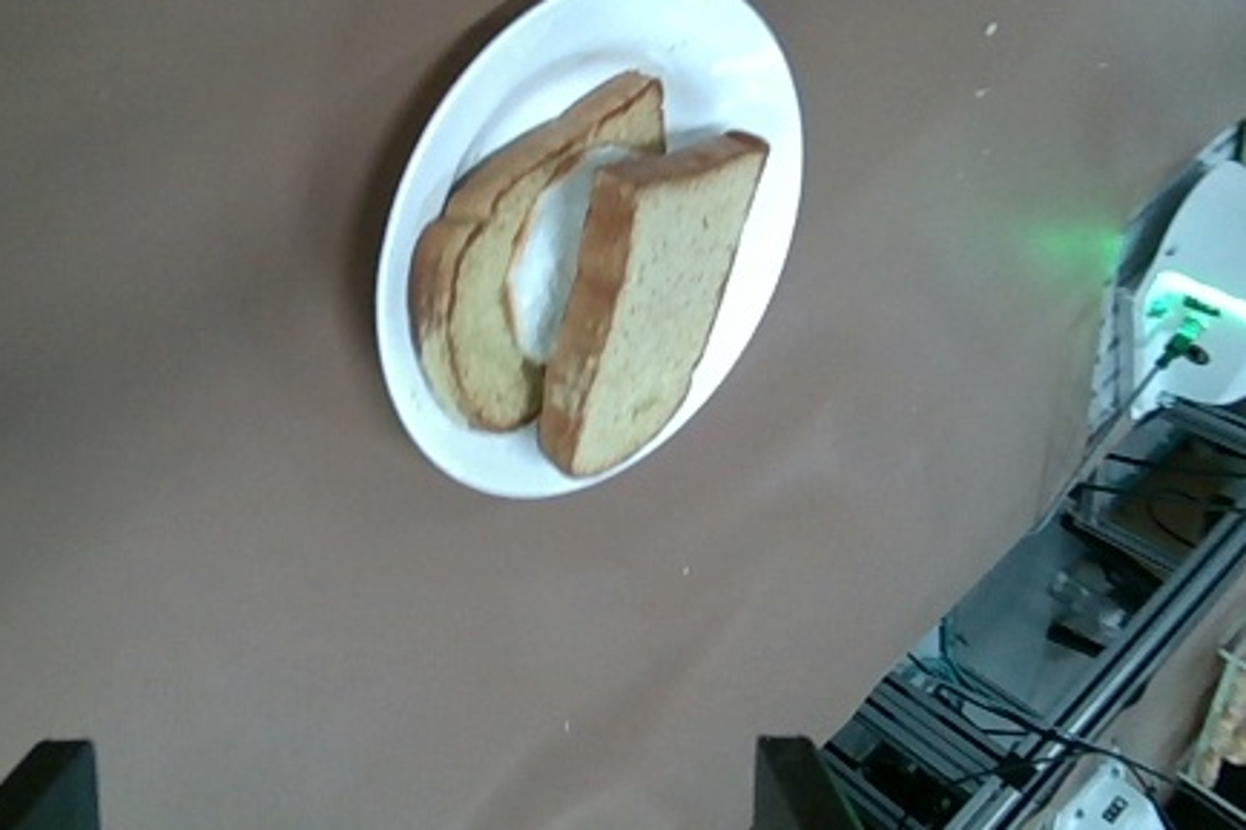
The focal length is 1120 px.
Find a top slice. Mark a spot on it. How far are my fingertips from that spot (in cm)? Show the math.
Where the fingertips would meet: pixel (430, 761), depth ≈ 16.4 cm
Top slice: pixel (650, 300), depth ≈ 43.3 cm
Forward = object depth - fingertip depth = 43.3 - 16.4 = 26.9 cm
Right of the fingertips ≈ 6.9 cm
Down from the fingertips ≈ -7.8 cm
Distance = sqrt(forward^2 + right^2 + down^2) = sqrt(26.9^2 + 6.9^2 + (-7.8)^2) = 28.8 cm
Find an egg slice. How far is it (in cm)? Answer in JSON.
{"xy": [552, 259], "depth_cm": 44.1}
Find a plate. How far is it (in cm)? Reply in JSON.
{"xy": [736, 70], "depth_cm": 46.9}
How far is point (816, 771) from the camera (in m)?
0.136
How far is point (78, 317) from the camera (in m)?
0.361
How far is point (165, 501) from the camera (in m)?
0.407
